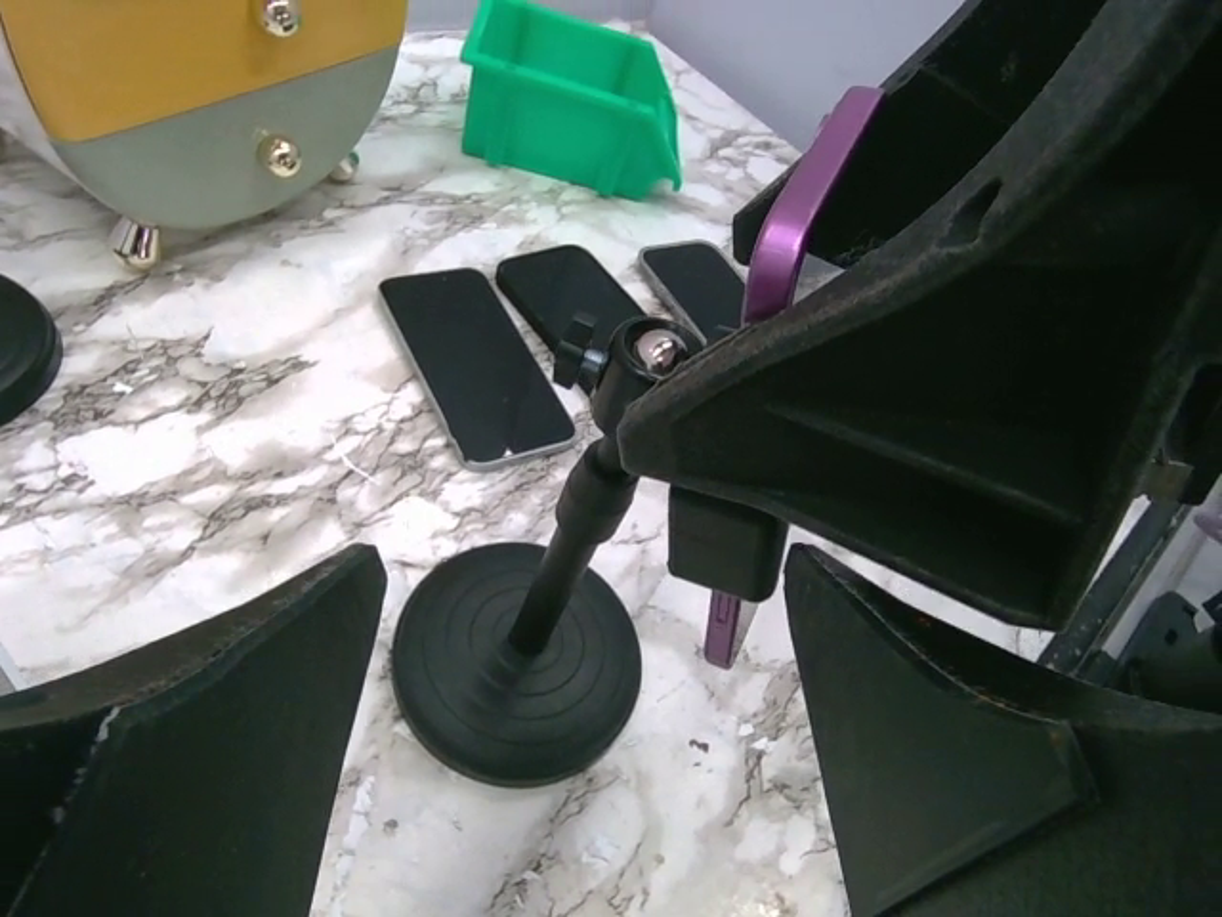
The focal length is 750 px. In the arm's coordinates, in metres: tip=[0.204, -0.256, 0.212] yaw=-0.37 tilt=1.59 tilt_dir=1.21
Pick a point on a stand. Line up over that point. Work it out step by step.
Stand: pixel (516, 654)
Going straight down, the gripper lands at: (451, 833)
Offset right in the image ≈ 0.016 m
Offset up in the image ≈ 0.070 m
Image right, in the arm's axes = (cos(yaw), sin(yaw)) = (cos(-0.37), sin(-0.37)) = (0.932, -0.362)
Image up, in the arm's axes = (-sin(yaw), cos(yaw)) = (0.362, 0.932)
Move = offset right × image right + offset up × image up = 0.016 × (0.932, -0.362) + 0.070 × (0.362, 0.932) = (0.040, 0.059) m
New position = tip + move = (0.204, -0.256) + (0.040, 0.059) = (0.244, -0.197) m
Distance to move = √(0.040² + 0.059²) = 0.071 m
Already lined up (within 0.02 m)? 0.071 ≥ 0.02, so no
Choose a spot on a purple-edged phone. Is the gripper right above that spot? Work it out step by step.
Purple-edged phone: pixel (778, 256)
Going straight down, the gripper lands at: (451, 833)
Offset right in the image ≈ 0.014 m
Offset up in the image ≈ 0.020 m
Image right, in the arm's axes = (cos(yaw), sin(yaw)) = (cos(-0.37), sin(-0.37)) = (0.932, -0.362)
Image up, in the arm's axes = (-sin(yaw), cos(yaw)) = (0.362, 0.932)
Move = offset right × image right + offset up × image up = 0.014 × (0.932, -0.362) + 0.020 × (0.362, 0.932) = (0.020, 0.014) m
New position = tip + move = (0.204, -0.256) + (0.020, 0.014) = (0.224, -0.242) m
Distance to move = √(0.020² + 0.014²) = 0.024 m
Lined up (within 0.02 m)? 0.024 ≥ 0.02, so no
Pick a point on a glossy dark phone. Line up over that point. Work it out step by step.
Glossy dark phone: pixel (554, 285)
Going straight down, the gripper lands at: (451, 833)
Offset right in the image ≈ 0.016 m
Offset up in the image ≈ 0.332 m
Image right, in the arm's axes = (cos(yaw), sin(yaw)) = (cos(-0.37), sin(-0.37)) = (0.932, -0.362)
Image up, in the arm's axes = (-sin(yaw), cos(yaw)) = (0.362, 0.932)
Move = offset right × image right + offset up × image up = 0.016 × (0.932, -0.362) + 0.332 × (0.362, 0.932) = (0.135, 0.304) m
New position = tip + move = (0.204, -0.256) + (0.135, 0.304) = (0.339, 0.048) m
Distance to move = √(0.135² + 0.304²) = 0.333 m
Already lined up (within 0.02 m)? 0.333 ≥ 0.02, so no
